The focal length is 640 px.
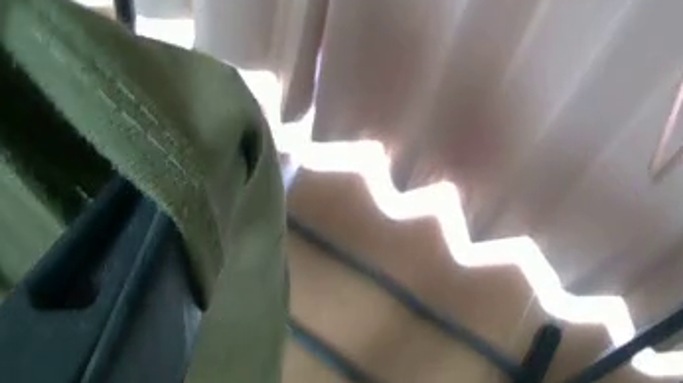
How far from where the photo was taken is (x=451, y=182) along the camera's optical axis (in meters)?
1.139

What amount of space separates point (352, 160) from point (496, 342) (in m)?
0.416

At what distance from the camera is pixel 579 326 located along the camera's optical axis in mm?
1119

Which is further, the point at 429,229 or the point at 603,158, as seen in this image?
the point at 429,229

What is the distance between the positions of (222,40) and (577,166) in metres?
0.667

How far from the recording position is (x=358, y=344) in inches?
42.37

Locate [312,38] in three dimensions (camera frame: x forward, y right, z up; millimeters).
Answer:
(1030, -42, 244)

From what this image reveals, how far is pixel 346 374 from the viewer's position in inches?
41.33

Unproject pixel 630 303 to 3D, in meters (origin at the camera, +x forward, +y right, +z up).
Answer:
(1.070, 0.504, -0.197)

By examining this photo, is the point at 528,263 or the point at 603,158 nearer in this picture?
the point at 603,158

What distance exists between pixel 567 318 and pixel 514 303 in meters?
0.102

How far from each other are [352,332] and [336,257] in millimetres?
131

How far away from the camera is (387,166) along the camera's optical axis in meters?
1.191

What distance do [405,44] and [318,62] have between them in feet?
0.605

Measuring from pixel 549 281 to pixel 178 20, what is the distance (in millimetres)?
838

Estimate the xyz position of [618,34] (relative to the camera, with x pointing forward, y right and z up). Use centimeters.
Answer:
(72.0, 33.3, 18.7)

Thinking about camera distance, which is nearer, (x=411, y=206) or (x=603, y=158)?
(x=603, y=158)

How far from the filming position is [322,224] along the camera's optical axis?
1.164 m

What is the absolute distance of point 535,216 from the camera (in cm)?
107.6

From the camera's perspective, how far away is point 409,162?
116.4cm

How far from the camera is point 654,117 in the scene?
2.521 feet
